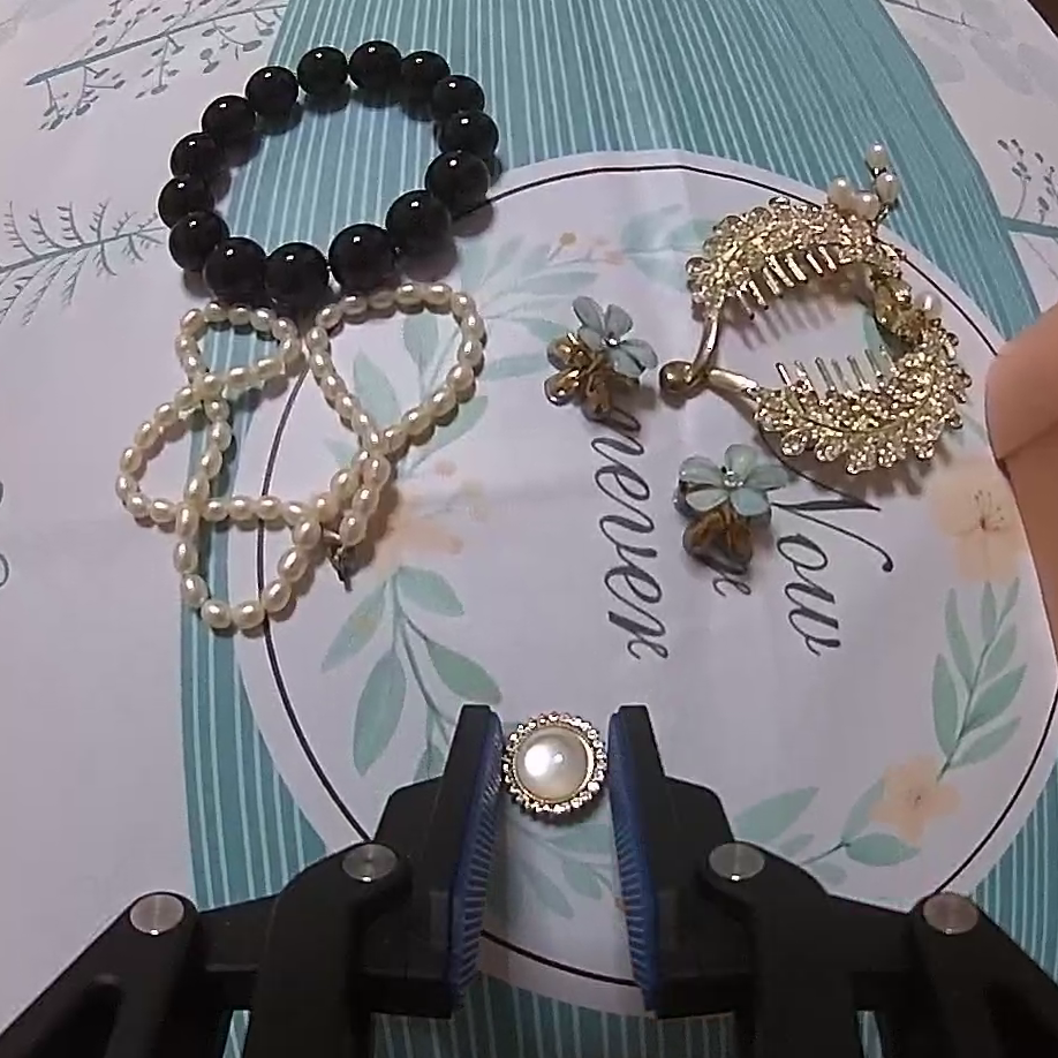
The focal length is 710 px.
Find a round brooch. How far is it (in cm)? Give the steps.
Pixel: (552, 753)
Endpoints: (547, 816), (562, 713)
Apparent span = √((562 - 547)² + (816 - 713)²) = 104 px
Physical span ≈ 2.0 cm
Distance = focal length × physical span / apparent span = 710 × 2.0 / 104 = 13.7 cm
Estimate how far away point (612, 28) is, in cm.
18.3
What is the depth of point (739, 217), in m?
0.160
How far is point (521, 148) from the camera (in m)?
0.165
